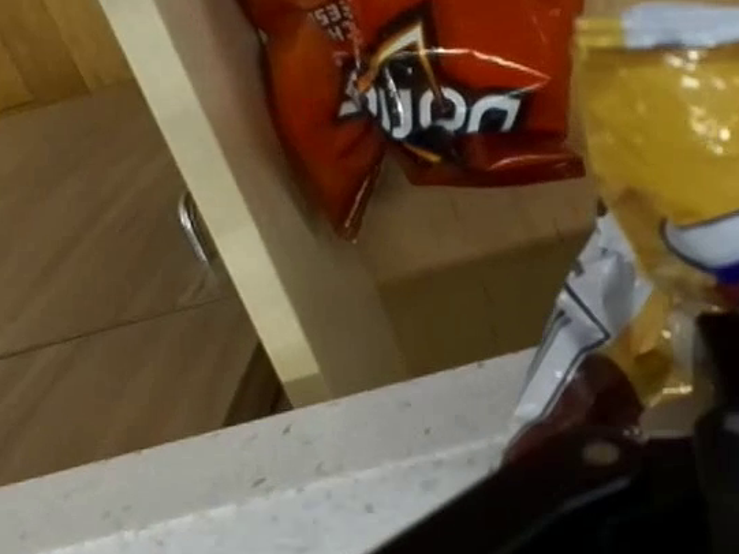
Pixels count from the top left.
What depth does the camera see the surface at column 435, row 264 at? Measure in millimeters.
around 375 mm
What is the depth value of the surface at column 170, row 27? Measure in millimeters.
around 277 mm
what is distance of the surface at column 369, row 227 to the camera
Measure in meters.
around 0.369 m
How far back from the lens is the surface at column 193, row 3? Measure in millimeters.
around 291 mm
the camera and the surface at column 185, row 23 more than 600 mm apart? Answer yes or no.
no
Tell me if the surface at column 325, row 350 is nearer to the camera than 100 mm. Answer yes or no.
no
